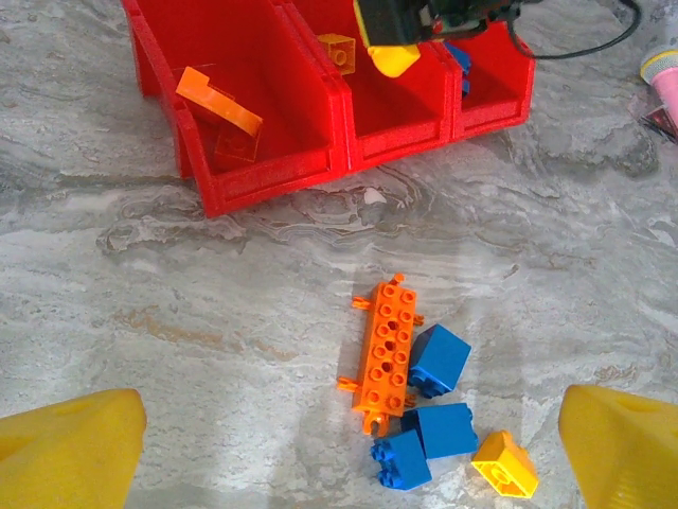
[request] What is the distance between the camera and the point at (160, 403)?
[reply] 26 cm.
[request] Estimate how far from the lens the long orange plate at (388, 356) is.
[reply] 30 cm.
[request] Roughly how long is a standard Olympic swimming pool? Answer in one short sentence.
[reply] An Olympic swimming pool is 50 metres long.
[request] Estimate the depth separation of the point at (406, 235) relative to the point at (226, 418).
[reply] 11 cm.
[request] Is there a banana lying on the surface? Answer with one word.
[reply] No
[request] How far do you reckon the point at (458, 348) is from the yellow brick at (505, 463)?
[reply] 8 cm.
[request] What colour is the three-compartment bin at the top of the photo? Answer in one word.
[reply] Red
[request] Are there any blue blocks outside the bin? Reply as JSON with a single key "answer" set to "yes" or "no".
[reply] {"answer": "yes"}
